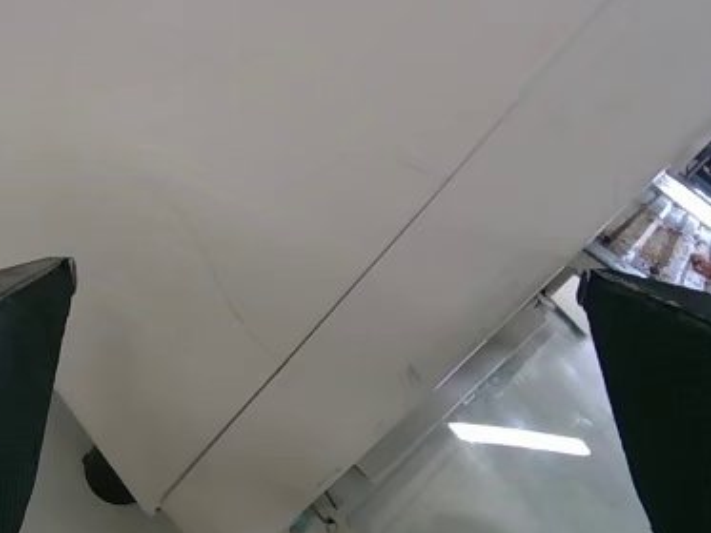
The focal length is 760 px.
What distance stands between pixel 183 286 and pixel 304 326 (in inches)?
0.92

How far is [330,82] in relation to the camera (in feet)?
0.372

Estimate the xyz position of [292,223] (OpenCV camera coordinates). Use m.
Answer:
(-0.010, -0.007, 0.120)

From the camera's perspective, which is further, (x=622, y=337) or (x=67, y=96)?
(x=67, y=96)

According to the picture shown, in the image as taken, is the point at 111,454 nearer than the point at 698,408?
No

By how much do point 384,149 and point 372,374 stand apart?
34 mm

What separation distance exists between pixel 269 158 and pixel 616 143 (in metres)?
0.051

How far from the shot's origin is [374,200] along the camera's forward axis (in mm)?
114

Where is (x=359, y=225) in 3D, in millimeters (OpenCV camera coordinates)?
(0, -6, 115)

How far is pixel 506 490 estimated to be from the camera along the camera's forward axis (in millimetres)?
331

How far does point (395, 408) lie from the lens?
115mm

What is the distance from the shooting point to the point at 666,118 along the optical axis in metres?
0.098

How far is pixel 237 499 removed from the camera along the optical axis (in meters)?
0.133

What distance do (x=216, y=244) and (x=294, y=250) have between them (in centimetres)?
1.4

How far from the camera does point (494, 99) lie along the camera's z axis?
10.5 centimetres

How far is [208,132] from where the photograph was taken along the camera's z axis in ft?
0.406

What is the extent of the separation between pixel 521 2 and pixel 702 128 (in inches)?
1.09

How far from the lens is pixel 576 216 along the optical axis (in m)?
0.105

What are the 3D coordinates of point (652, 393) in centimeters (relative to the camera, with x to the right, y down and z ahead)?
(3.3, 1.4, 8.9)

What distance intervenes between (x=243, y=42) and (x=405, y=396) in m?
0.061

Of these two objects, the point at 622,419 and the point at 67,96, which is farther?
the point at 67,96
